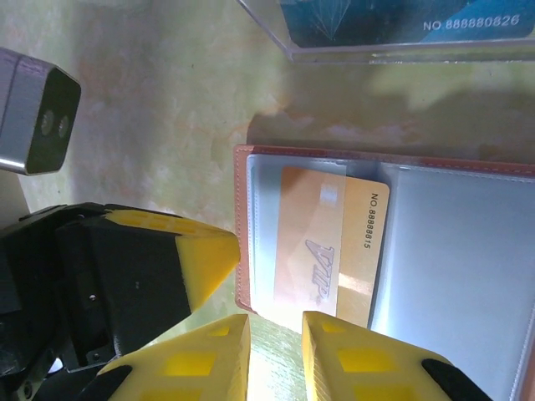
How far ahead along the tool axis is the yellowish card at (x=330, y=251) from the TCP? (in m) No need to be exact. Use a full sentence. The approach depth from the fingertips to the yellowish card at (x=330, y=251) is about 0.06 m.
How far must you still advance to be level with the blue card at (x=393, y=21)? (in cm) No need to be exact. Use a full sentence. Counting only the direction the gripper points, the blue card at (x=393, y=21) is ahead of the jaw tips by 6 cm.
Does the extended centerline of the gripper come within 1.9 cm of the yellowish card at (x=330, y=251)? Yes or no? No
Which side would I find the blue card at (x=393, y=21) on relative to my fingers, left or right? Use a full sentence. Relative to my fingers, the blue card at (x=393, y=21) is on my right.
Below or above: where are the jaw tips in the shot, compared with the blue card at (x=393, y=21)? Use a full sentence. In the shot, the jaw tips are below the blue card at (x=393, y=21).
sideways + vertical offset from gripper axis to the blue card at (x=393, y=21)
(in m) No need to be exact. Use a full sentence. To center the blue card at (x=393, y=21) on the tool axis, the gripper moves 0.04 m to the right and 0.08 m up.
